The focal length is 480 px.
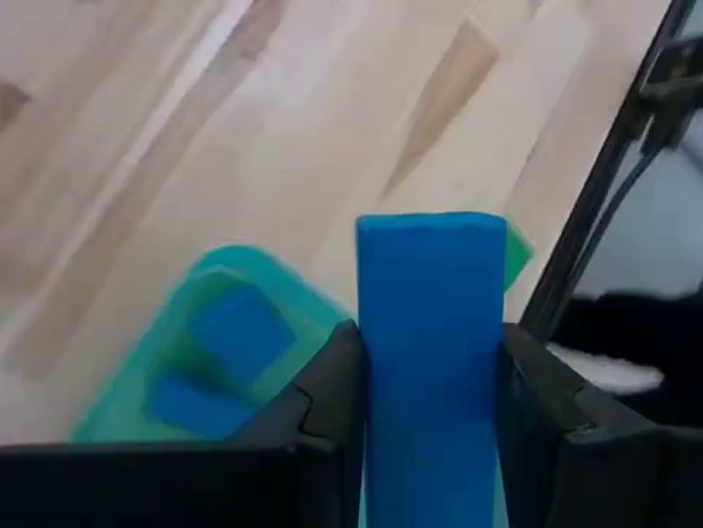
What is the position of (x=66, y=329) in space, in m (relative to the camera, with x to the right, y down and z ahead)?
(-0.119, 0.027, 0.204)

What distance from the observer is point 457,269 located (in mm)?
88

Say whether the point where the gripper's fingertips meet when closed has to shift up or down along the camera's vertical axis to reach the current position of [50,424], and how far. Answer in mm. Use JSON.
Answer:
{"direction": "down", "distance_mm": 47}

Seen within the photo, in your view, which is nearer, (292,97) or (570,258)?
(292,97)

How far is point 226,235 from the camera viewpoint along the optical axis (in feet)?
0.749

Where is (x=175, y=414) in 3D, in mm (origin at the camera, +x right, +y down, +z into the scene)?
(-67, 57, 184)

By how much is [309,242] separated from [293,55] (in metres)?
0.093

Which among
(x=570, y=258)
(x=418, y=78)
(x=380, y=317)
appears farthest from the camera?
(x=570, y=258)

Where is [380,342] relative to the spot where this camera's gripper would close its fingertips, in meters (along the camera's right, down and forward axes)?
(-0.010, -0.005, -0.017)

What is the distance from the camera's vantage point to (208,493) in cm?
3.5

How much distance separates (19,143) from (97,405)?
11.2cm

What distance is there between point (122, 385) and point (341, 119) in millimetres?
164

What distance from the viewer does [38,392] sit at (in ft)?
0.658

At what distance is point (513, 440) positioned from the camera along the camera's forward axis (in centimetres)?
8.2

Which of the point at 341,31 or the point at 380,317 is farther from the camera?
the point at 341,31

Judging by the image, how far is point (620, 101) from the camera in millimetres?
336

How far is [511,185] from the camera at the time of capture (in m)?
0.298

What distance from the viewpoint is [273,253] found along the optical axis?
0.238 m

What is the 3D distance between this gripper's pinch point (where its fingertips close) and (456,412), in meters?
0.019

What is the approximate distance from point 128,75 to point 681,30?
1.311ft

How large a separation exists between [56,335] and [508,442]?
192mm

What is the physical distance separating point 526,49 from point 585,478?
301 mm

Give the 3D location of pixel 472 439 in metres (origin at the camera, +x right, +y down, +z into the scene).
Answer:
(0.024, 0.035, 0.094)

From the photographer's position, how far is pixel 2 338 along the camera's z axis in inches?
7.66

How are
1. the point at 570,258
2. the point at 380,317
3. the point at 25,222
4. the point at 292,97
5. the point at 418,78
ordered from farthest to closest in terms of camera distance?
the point at 570,258, the point at 418,78, the point at 292,97, the point at 25,222, the point at 380,317

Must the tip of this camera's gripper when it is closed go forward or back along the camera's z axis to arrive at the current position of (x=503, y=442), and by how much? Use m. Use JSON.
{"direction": "back", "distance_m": 0.022}

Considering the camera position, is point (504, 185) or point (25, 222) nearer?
point (25, 222)
